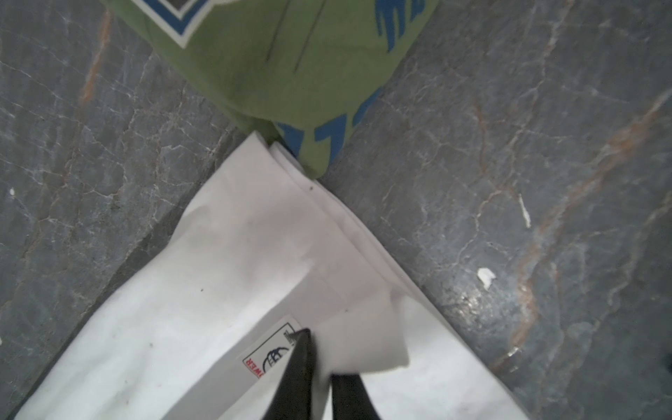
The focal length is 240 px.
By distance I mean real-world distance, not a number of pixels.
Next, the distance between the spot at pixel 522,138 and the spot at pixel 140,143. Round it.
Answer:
20 cm.
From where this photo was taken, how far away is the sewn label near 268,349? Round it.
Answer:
13 cm.
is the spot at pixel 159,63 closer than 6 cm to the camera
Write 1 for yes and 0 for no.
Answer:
0
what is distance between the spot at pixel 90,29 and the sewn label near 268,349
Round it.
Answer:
19 cm.
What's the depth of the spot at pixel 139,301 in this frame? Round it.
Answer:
13 cm.
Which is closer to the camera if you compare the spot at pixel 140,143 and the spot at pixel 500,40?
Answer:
The spot at pixel 500,40.
